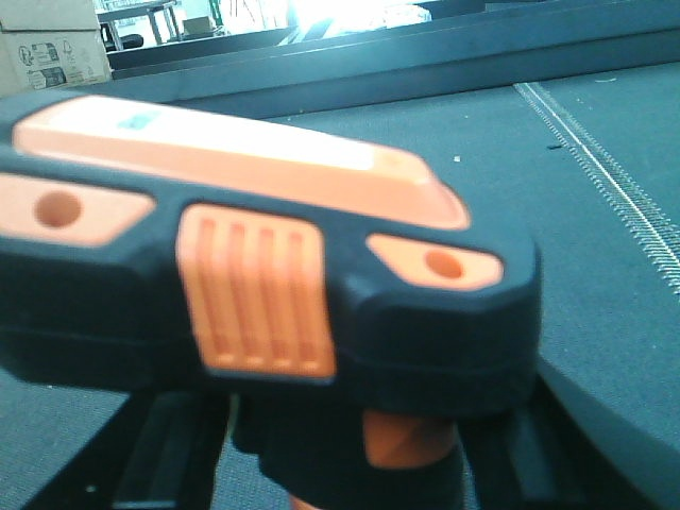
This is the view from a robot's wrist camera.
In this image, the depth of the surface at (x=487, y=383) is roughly 7.6 cm.
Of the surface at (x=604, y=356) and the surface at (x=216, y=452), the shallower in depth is the surface at (x=216, y=452).
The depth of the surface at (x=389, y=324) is 7.0 cm.
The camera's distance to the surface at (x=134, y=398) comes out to 9.3 cm.
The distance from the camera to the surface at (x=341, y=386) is 7.6 cm.
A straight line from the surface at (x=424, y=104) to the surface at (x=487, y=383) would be 63.1 cm long.
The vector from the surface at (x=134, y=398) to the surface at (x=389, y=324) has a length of 5.1 cm.
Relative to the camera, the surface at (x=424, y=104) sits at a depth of 67.2 cm.
